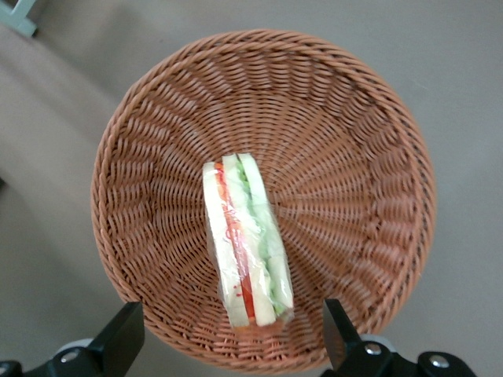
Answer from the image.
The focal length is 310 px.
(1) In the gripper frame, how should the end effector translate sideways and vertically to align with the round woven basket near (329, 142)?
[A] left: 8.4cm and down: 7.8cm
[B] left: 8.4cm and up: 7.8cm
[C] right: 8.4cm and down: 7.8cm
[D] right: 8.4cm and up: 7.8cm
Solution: [D] right: 8.4cm and up: 7.8cm
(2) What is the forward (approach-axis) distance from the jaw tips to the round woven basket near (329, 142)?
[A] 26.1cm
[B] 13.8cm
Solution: [B] 13.8cm
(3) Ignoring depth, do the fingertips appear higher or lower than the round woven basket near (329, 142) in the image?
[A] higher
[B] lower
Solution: [B] lower
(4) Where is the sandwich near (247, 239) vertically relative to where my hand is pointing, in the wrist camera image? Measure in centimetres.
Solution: up: 0.9cm
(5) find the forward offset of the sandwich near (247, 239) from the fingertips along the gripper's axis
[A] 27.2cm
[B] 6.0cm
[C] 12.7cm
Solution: [B] 6.0cm
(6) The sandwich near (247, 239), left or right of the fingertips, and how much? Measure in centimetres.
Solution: right: 0.8cm
